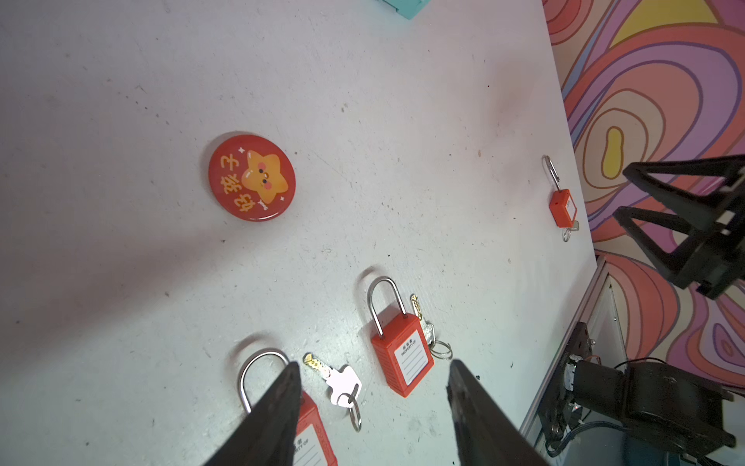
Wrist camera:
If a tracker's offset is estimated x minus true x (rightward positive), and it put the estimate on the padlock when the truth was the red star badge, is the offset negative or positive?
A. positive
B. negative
A.
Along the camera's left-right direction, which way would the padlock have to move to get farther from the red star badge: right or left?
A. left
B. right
B.
